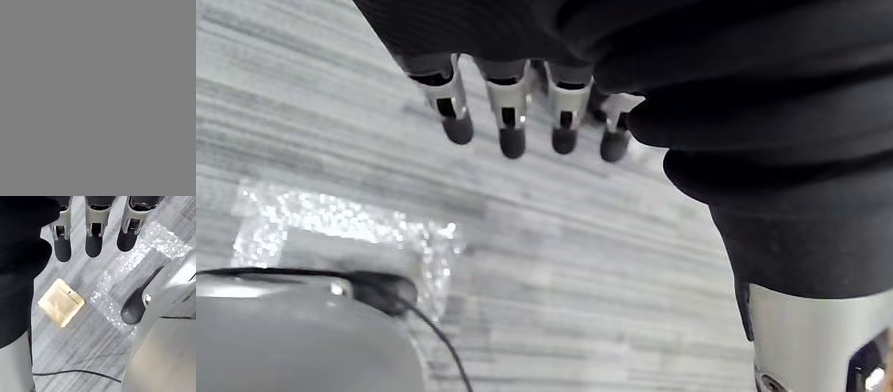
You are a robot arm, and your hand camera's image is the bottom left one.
Camera distance of the brass floor plate near (61, 302)? Roughly is fine. Answer: ~65cm.
width of the brass floor plate near (61, 302)? Roughly is fine. Answer: ~12cm.
